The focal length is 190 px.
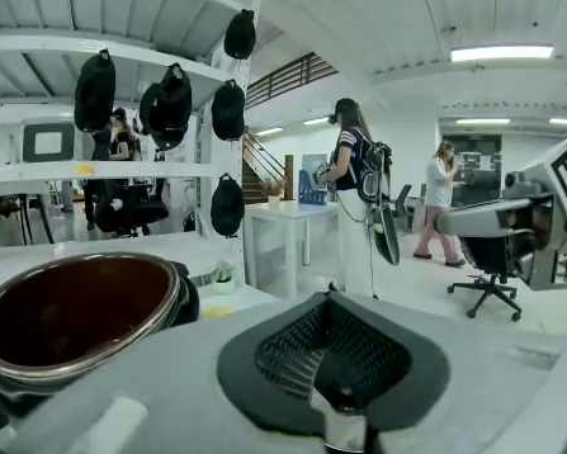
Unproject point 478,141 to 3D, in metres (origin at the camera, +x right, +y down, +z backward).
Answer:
(5.272, -2.237, -3.210)

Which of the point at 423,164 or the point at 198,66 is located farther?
the point at 423,164

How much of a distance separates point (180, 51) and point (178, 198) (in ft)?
12.14

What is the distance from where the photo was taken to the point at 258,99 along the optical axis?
15.260ft

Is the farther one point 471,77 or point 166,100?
point 471,77

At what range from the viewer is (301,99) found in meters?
3.96

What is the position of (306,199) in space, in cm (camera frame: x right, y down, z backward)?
(19.7, -23.9, -167.4)

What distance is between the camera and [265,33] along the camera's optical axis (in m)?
2.74

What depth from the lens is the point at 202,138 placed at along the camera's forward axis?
1.20 meters

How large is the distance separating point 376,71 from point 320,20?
1423mm

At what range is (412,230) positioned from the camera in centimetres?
320.3

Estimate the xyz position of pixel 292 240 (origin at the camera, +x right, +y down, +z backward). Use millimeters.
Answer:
(56, 88, -1267)

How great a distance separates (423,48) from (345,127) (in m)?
2.13

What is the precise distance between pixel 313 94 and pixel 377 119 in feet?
5.16

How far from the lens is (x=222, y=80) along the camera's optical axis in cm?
69.7

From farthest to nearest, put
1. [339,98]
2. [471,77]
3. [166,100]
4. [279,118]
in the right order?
[279,118]
[339,98]
[471,77]
[166,100]

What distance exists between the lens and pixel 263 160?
16.667 ft

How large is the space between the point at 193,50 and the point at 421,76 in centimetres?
304.1

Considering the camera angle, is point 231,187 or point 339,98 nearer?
point 231,187

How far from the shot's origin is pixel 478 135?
3163 millimetres

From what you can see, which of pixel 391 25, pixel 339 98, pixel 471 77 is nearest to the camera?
pixel 391 25

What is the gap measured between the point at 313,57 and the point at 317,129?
1807 millimetres

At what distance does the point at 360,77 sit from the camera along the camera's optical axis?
2.31m
